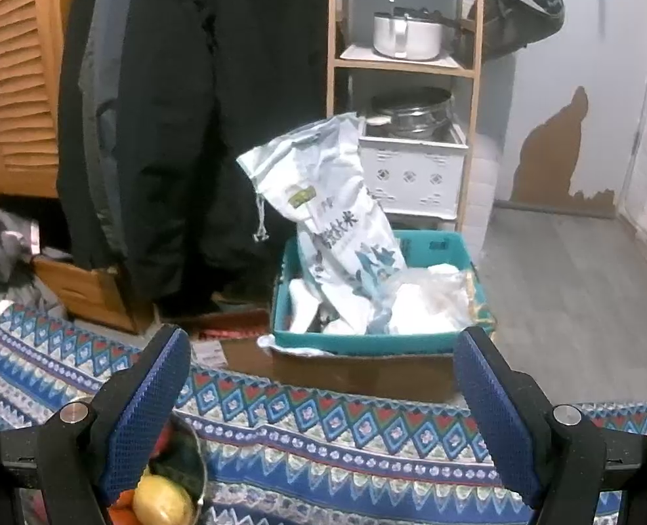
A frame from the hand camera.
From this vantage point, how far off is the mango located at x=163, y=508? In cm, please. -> Approx. 30.7 cm
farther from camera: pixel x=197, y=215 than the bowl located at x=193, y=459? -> Yes
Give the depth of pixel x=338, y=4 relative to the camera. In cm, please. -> Approx. 85.5 cm
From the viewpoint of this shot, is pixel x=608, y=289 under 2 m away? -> Yes
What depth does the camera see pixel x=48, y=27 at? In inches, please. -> Approx. 21.7 in
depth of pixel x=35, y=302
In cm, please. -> Approx. 91.1 cm
